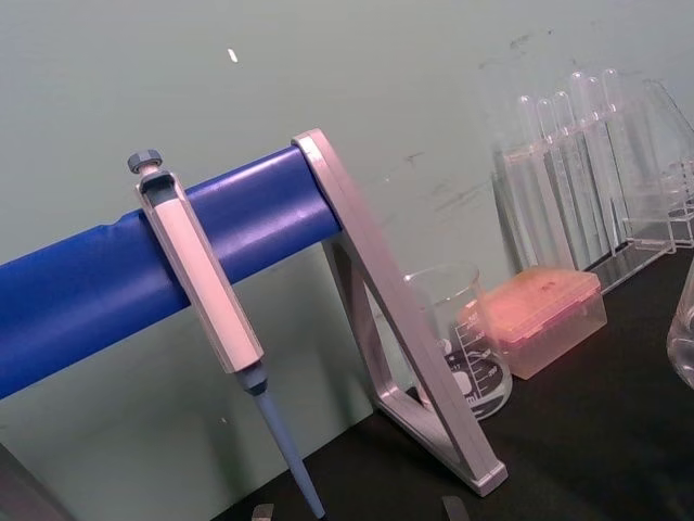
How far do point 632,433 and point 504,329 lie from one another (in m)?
0.129

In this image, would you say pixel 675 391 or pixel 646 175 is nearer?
pixel 675 391

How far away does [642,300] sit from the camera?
1.495 feet

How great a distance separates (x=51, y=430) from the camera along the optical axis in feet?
1.198

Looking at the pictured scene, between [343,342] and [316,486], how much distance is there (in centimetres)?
14.2

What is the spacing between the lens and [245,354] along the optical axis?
235 mm

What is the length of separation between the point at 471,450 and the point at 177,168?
34.1cm

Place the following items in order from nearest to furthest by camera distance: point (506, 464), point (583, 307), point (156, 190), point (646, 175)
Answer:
1. point (156, 190)
2. point (506, 464)
3. point (583, 307)
4. point (646, 175)

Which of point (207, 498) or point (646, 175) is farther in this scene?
point (646, 175)

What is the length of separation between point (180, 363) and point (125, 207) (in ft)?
0.495

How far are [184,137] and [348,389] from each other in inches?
12.05

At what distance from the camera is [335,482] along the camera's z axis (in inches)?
15.57

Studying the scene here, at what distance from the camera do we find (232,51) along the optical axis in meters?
0.401

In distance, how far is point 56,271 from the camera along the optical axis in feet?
0.765

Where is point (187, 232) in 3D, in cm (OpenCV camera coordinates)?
(-9.0, -1.2, 23.7)

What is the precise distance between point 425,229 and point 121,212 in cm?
31.5

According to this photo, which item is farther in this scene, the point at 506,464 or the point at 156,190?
the point at 506,464

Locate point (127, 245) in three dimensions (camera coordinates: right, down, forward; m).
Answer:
(-0.128, -0.005, 0.246)

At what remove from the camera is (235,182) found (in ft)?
0.877

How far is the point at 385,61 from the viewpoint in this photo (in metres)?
0.463

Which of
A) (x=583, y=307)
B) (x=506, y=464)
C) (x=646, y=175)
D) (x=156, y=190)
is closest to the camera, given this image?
(x=156, y=190)

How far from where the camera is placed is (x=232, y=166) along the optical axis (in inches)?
16.18

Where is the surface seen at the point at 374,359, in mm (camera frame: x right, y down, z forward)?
(26, 107, 433)
